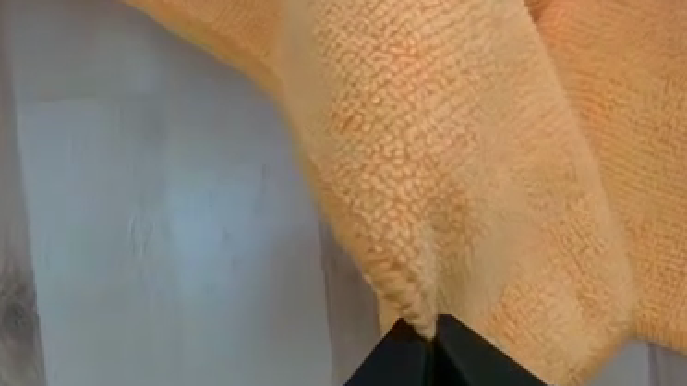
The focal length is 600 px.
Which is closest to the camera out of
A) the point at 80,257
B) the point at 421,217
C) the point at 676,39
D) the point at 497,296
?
the point at 421,217

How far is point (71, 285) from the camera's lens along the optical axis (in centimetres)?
18.0

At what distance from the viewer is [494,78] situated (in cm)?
13.1

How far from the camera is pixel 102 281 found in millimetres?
179

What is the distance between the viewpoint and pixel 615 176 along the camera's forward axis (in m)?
0.16

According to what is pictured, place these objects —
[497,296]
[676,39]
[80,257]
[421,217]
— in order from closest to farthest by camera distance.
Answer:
[421,217], [497,296], [676,39], [80,257]

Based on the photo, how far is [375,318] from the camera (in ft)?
0.56

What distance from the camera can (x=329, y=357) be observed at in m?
0.17

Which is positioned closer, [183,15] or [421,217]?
[421,217]

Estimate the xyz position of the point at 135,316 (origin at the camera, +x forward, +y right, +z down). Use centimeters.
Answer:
(17.7, -6.2, 3.7)

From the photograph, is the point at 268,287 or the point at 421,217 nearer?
the point at 421,217

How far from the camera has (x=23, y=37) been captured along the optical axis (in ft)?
0.60

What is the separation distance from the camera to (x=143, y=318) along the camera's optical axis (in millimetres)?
177

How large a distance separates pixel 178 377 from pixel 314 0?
0.12 metres

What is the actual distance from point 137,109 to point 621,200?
0.14 meters

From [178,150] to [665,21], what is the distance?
0.456 feet

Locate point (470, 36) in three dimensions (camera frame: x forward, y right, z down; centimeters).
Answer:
(12.5, 2.6, -3.2)

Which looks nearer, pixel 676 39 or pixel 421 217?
pixel 421 217

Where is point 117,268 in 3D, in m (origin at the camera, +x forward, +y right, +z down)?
(0.178, -0.067, 0.023)

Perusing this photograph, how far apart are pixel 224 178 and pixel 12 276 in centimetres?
7.2

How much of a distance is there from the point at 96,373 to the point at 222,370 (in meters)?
0.04

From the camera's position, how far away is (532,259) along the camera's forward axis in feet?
0.47

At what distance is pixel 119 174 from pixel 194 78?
0.04m
